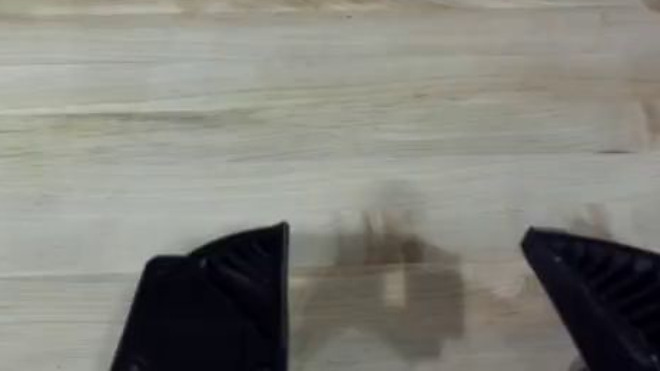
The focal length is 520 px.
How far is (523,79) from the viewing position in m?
0.485

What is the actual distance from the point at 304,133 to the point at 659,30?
341mm

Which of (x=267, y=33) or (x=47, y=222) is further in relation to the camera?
(x=267, y=33)

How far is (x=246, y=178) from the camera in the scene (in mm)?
444

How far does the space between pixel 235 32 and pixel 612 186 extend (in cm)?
35.7

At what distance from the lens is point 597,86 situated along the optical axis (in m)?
0.489

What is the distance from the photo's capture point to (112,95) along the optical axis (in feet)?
1.468

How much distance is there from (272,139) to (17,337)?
26.4 centimetres

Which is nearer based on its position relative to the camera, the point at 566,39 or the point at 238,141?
the point at 238,141

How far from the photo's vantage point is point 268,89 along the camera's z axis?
46.1cm

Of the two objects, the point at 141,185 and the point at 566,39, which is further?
the point at 566,39

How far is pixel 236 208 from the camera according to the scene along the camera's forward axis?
1.436 ft

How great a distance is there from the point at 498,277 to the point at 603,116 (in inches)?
6.87

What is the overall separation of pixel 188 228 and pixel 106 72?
15.9 cm

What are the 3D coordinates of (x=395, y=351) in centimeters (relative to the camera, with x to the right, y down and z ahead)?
(5.3, 13.5, 42.6)

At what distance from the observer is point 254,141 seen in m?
0.451

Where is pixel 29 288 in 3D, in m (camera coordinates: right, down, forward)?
(-0.247, 0.085, 0.409)

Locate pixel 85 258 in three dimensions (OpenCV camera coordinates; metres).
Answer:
(-0.204, 0.061, 0.418)

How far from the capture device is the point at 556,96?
48.4 cm

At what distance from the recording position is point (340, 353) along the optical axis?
0.422 m

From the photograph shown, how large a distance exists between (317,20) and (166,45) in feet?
0.451
